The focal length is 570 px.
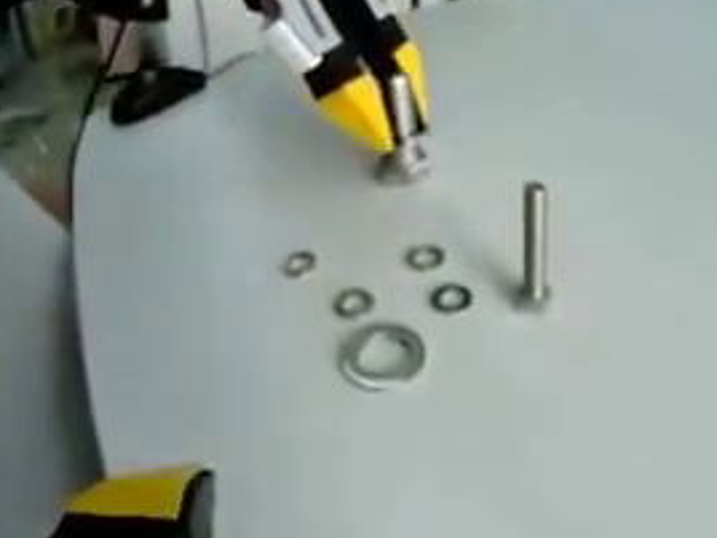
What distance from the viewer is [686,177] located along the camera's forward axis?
0.983ft

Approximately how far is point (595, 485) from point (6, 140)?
376.6 centimetres

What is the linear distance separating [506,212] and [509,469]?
158 millimetres

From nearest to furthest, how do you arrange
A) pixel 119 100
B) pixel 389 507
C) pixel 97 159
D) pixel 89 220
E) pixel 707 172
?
pixel 389 507, pixel 707 172, pixel 89 220, pixel 97 159, pixel 119 100

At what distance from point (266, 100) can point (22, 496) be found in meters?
0.390

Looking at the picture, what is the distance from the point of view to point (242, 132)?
448mm

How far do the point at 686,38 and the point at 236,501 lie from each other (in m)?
0.595

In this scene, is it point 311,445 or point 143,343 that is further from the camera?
point 143,343

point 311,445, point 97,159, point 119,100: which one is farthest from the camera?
point 119,100

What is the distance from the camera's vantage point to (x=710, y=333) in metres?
0.208

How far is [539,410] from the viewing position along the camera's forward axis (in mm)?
201

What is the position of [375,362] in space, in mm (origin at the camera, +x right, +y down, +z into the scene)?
(7, 39, 236)

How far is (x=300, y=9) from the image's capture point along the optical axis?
0.273 meters

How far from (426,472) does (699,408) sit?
4.18 inches

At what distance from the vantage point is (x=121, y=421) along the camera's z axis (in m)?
0.233

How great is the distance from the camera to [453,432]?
20.2 centimetres

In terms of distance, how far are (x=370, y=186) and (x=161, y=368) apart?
0.168 m

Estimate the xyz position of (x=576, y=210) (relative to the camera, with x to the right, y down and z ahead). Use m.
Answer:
(0.118, -0.032, 0.292)

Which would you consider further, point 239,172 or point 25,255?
point 239,172

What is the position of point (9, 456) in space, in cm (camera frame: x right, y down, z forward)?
(-16.6, 8.7, 21.8)

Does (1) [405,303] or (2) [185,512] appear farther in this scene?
(1) [405,303]

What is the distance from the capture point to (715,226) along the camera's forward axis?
26.1cm

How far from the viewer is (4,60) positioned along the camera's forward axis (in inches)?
143.60
